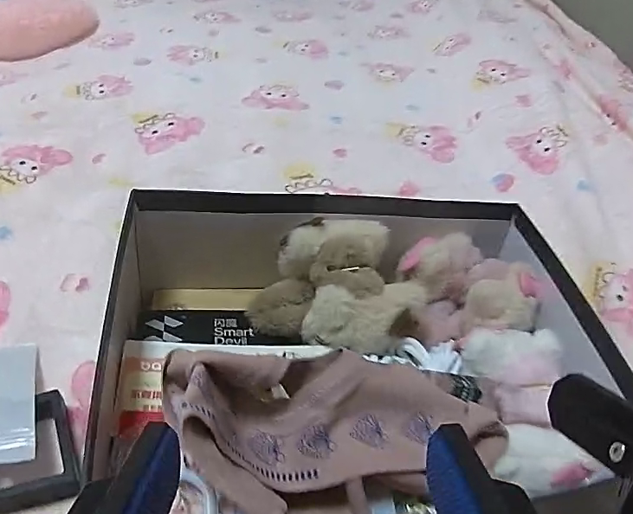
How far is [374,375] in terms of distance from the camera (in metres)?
0.249

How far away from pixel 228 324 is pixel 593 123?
0.566 m

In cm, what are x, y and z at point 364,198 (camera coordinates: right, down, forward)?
(3.3, -4.1, 36.9)

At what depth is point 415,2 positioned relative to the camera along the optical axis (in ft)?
3.466

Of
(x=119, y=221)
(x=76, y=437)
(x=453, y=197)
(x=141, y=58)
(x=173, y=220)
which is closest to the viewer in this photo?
(x=76, y=437)

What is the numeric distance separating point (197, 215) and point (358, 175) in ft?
0.835

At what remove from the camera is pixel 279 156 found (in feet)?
1.878

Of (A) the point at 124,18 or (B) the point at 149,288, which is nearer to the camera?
(B) the point at 149,288

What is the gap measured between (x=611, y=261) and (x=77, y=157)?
0.545 metres

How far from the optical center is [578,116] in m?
0.642

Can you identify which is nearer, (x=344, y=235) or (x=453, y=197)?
(x=344, y=235)

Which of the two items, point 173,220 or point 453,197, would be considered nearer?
point 173,220

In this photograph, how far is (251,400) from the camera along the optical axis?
0.776 feet

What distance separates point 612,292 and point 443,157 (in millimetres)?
275

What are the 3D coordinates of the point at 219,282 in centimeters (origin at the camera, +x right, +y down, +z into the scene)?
(-7.2, 1.9, 39.3)

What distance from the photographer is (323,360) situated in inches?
9.62

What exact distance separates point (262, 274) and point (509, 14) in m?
0.869

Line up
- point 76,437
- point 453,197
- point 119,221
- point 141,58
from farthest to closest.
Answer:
point 141,58 → point 453,197 → point 119,221 → point 76,437

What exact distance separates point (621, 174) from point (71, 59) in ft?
2.550

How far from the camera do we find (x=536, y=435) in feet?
0.860

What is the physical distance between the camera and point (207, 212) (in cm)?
35.7

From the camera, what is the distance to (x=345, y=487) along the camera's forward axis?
0.737ft

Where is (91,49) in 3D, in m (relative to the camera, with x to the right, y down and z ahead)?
(-0.354, -0.337, 0.752)
